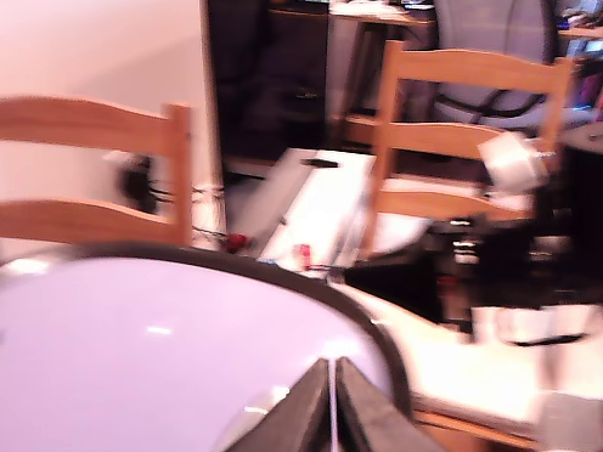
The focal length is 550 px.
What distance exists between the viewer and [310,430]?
95 millimetres

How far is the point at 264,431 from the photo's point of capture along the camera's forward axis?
94 millimetres

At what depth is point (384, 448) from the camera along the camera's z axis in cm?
8.6

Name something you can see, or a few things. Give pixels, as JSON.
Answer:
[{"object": "lid", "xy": [134, 357]}]

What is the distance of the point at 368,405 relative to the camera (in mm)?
103
